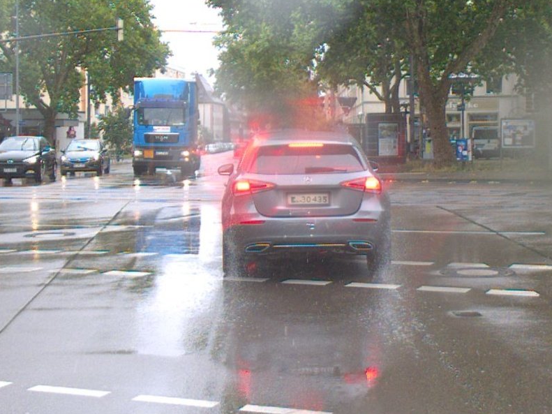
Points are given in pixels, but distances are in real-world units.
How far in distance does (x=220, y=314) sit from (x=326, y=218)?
137 centimetres

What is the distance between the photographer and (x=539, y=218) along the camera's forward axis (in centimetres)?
1772

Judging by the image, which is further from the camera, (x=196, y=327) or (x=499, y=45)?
(x=499, y=45)

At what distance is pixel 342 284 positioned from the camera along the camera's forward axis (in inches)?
436

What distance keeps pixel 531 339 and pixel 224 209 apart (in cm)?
379

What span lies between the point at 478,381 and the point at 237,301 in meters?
4.03

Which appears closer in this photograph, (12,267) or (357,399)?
(357,399)

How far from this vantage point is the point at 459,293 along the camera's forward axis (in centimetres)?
1048

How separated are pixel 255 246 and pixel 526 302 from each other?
2679 millimetres

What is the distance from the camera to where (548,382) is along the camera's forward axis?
6766 millimetres

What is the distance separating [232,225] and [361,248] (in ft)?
4.22

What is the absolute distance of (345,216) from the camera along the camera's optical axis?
11081mm

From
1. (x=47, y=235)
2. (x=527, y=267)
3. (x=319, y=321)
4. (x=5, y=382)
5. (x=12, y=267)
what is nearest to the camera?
(x=5, y=382)

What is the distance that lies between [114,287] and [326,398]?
91.9 inches

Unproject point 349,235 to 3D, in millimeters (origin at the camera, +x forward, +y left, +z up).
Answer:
(11053, -726, -263)

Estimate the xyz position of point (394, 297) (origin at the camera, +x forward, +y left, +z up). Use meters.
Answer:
(10.77, -1.13, -0.82)

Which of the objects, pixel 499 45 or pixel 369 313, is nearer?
pixel 369 313

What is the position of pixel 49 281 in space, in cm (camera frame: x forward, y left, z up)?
(1156, 231, -73)

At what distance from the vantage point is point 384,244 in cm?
1111

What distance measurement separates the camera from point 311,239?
11045 millimetres

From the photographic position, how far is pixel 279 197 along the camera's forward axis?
11091 mm

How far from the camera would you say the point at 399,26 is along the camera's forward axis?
176 ft

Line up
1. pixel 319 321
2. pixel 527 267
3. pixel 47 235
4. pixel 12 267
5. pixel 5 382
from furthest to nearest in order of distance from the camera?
pixel 47 235 → pixel 12 267 → pixel 527 267 → pixel 319 321 → pixel 5 382
